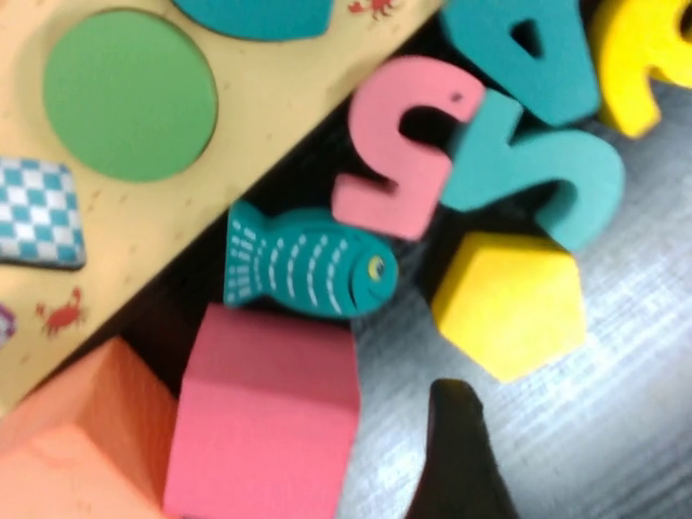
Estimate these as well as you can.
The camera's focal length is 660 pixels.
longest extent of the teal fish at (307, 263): 4 cm
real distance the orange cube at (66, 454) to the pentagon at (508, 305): 10 cm
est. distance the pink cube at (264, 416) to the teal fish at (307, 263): 4 cm
